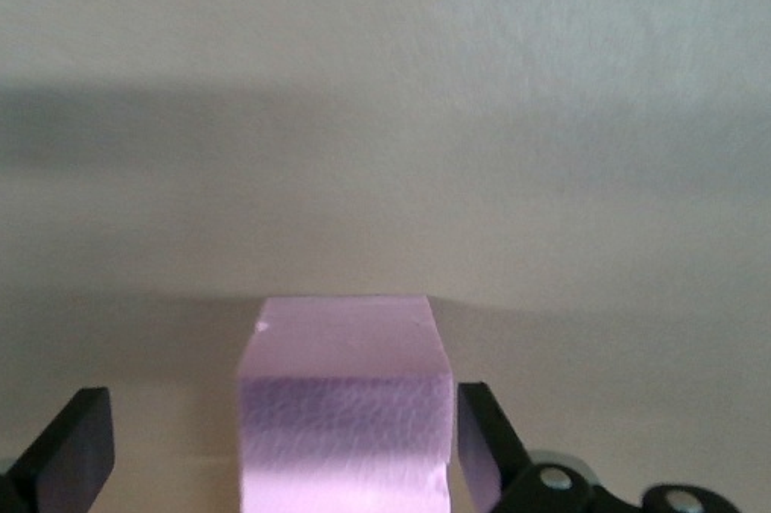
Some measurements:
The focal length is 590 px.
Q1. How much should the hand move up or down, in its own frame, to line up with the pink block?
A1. About 0.8cm up.

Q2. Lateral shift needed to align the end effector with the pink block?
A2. Approximately 1.6cm right.

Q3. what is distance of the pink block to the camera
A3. Looks like 15.4cm.

